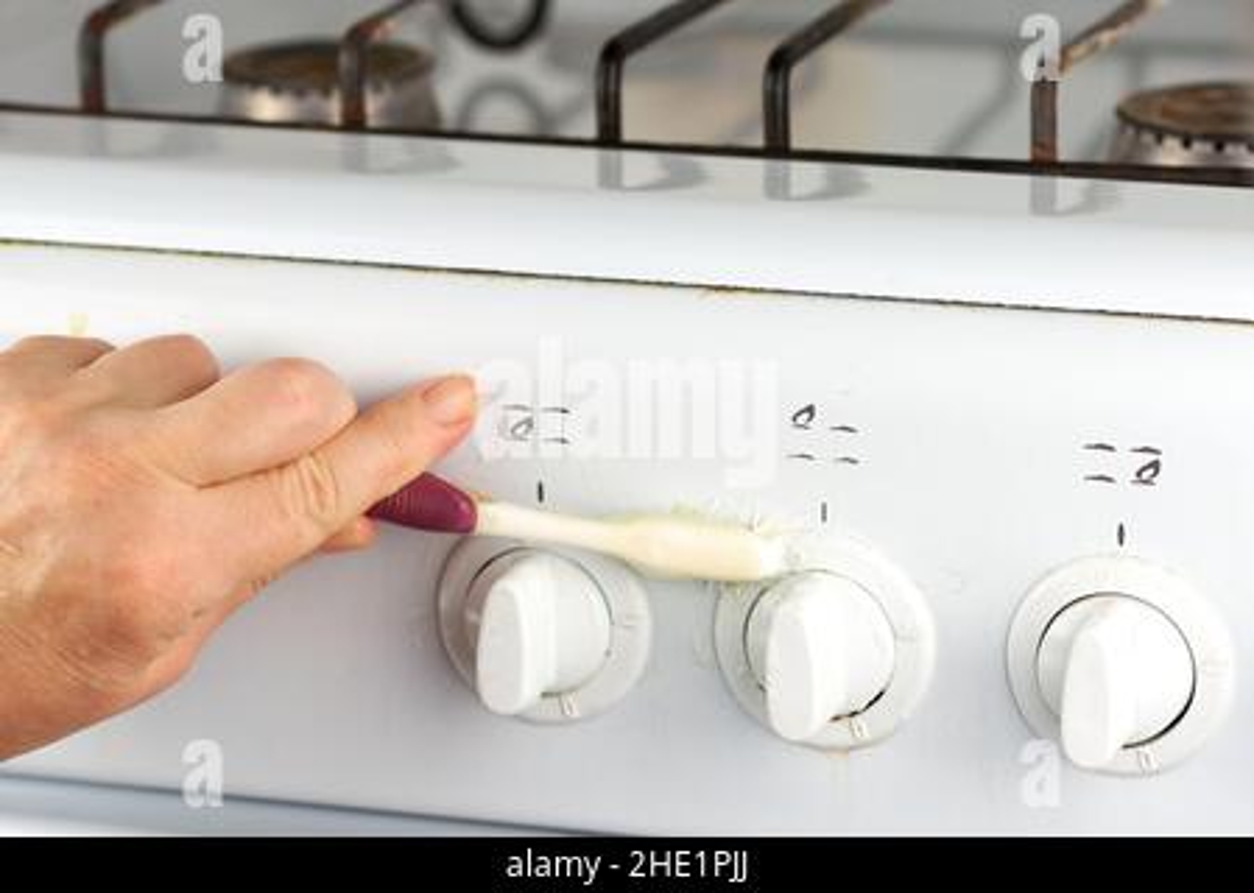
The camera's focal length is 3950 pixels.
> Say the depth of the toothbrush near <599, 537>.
1080 mm.
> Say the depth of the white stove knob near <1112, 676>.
1021 mm.
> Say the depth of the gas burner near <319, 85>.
1377 mm.
